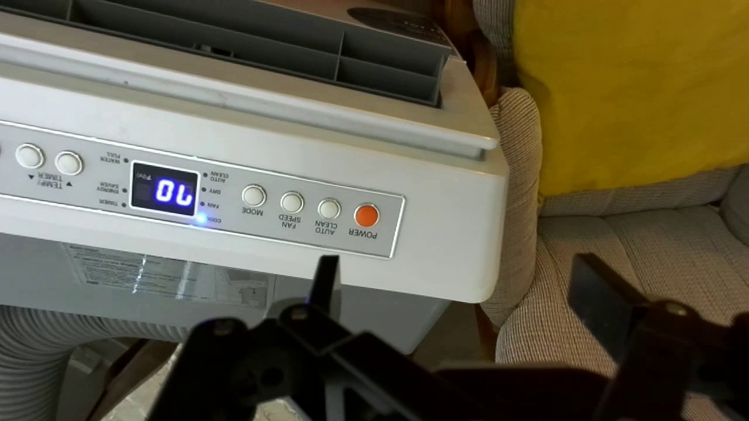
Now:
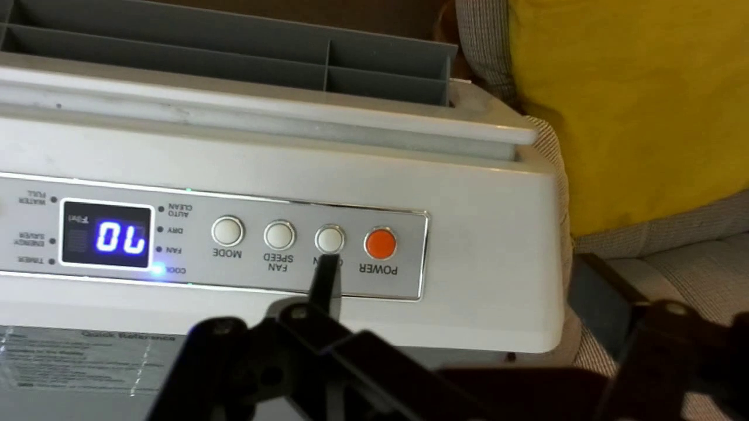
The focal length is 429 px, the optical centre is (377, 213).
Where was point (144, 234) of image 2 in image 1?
[192, 192]
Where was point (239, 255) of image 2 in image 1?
[261, 213]
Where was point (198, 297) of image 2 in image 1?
[230, 241]
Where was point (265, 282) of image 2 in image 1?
[279, 235]
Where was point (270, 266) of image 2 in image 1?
[283, 224]
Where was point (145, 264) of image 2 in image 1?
[192, 213]
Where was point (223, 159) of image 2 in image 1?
[254, 142]
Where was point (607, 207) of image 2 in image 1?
[576, 175]
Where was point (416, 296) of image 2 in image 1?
[389, 255]
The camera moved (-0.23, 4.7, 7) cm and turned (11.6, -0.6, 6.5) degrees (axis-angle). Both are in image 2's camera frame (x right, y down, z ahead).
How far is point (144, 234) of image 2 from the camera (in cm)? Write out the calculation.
In image 1: (192, 192)
Lens distortion: small
Without the rotation = (192, 192) rotated by (-11.6, 0.6, -6.5) degrees = (198, 300)
Disparity in y = 300 - 234 = 66 px
Pixels from centre = 300 - 213 = 87 px
Depth = (focal length · move down - pixels from centre · move ahead) / disparity = (429 · 4.7 - 87 · 7) / 66 = (2016.3 - 609) / 66 = 1407.3 / 66 = 21.3 cm
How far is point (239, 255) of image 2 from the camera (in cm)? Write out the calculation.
In image 1: (261, 213)
Lens distortion: small
Without the rotation = (261, 213) rotated by (-11.6, 0.6, -6.5) degrees = (269, 314)
Disparity in y = 314 - 255 = 59 px
Pixels from centre = 314 - 213 = 101 px
Depth = (focal length · move down - pixels from centre · move ahead) / disparity = (429 · 4.7 - 101 · 7) / 59 = (2016.3 - 707) / 59 = 1309.3 / 59 = 22.2 cm
